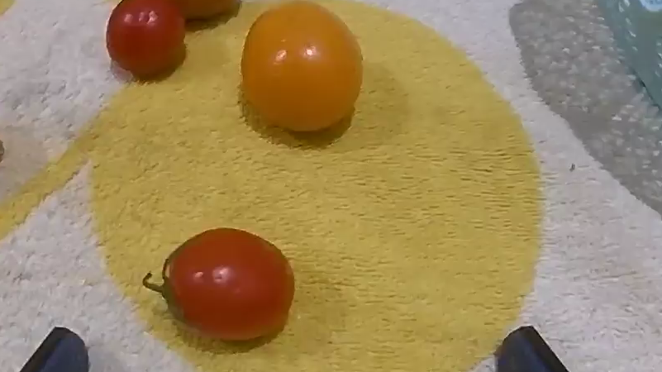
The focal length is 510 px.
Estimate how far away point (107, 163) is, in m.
0.146
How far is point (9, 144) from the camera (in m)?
0.152
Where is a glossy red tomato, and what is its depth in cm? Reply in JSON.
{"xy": [230, 283], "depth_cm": 10.0}
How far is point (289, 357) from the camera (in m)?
0.111
